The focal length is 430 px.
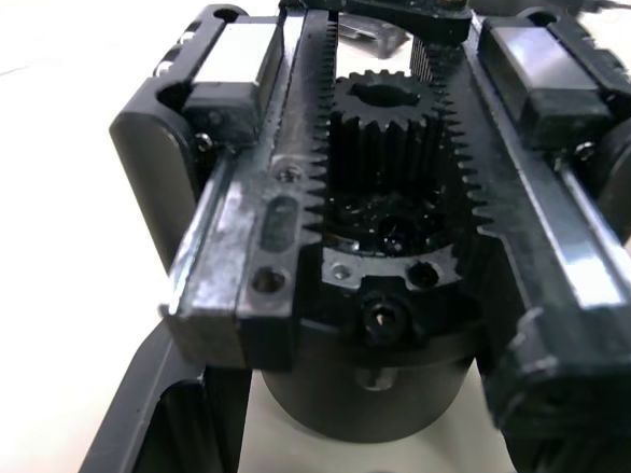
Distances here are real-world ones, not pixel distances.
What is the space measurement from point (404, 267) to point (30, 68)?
25.4 cm

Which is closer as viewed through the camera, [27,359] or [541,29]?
[541,29]

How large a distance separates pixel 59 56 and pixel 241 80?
0.245 m

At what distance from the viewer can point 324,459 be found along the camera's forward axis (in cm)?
8.8

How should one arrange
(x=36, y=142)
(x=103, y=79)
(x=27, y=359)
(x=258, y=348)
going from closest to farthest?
1. (x=258, y=348)
2. (x=27, y=359)
3. (x=36, y=142)
4. (x=103, y=79)

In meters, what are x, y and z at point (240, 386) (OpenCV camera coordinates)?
(-0.014, 0.028, 0.082)

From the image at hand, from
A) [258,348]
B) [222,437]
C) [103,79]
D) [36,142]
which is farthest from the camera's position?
[103,79]

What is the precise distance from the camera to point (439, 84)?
65mm

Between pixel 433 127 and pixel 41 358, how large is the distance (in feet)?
0.325

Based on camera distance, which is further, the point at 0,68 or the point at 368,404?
the point at 0,68

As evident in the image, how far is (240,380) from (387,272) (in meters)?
0.038

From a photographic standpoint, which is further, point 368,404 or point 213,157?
point 368,404

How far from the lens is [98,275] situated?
0.119 metres

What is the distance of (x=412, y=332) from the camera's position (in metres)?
0.058

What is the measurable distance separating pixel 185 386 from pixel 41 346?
61 millimetres

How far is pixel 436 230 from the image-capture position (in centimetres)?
7.2

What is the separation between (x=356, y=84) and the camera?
0.073 m

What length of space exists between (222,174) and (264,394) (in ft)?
0.204

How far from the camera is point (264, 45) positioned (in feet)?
0.205

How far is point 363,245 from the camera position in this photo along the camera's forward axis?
7.1 cm

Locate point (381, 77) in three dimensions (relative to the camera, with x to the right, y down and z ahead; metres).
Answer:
(0.012, -0.028, 0.074)

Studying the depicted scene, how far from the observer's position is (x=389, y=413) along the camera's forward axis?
85mm

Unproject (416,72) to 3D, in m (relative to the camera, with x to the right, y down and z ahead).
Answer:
(0.019, -0.031, 0.079)
